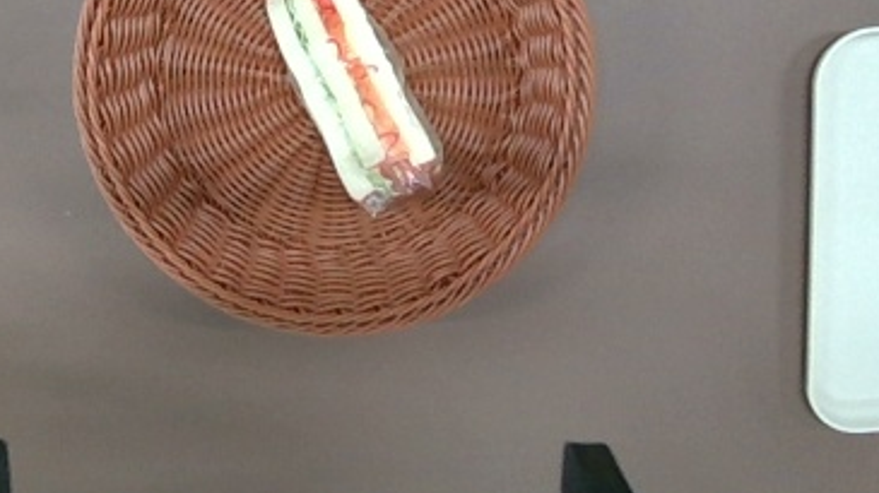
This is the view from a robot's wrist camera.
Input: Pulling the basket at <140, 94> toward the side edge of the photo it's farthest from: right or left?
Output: right
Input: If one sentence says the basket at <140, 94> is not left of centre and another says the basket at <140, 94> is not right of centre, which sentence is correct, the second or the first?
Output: the second
